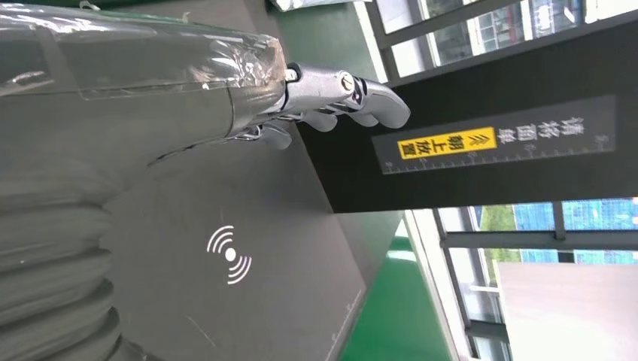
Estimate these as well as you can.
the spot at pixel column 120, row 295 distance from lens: 21.0 centimetres.
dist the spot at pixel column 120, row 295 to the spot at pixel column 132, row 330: 2.6 centimetres.
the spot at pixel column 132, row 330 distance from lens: 21.3 centimetres.
